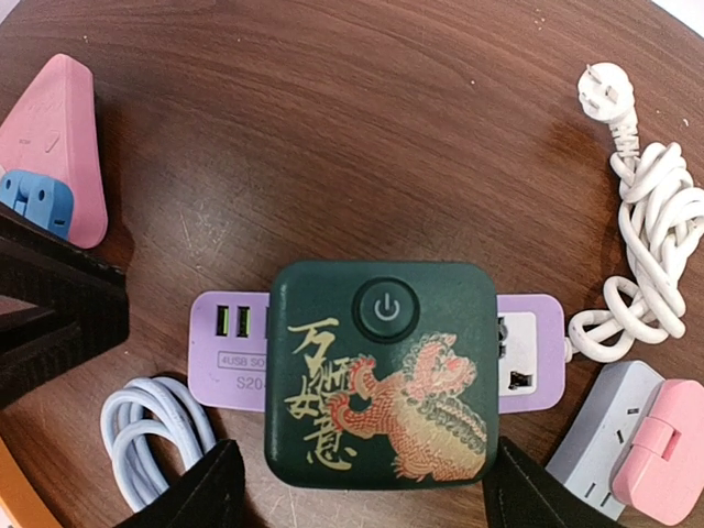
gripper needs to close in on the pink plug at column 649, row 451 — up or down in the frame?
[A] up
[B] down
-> B
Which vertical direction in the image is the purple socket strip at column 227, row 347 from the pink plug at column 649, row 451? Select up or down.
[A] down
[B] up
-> B
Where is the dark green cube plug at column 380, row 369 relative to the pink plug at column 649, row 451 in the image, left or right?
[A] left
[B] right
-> A
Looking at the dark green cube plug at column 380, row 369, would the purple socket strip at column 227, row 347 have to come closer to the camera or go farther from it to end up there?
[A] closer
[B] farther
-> A
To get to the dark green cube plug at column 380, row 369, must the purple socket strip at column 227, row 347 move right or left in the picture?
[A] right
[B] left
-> A
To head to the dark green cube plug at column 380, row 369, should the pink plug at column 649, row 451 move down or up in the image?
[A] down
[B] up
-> B
